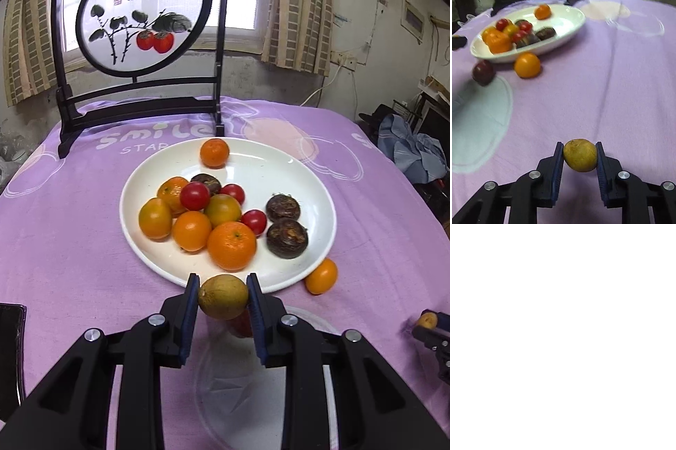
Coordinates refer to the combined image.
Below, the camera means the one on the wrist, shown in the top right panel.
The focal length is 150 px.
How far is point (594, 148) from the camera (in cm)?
10.7
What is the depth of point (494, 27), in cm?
26.8
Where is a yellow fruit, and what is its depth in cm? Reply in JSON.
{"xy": [580, 155], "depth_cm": 10.1}
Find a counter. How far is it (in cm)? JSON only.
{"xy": [627, 76], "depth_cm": 20.1}
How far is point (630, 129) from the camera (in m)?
0.155
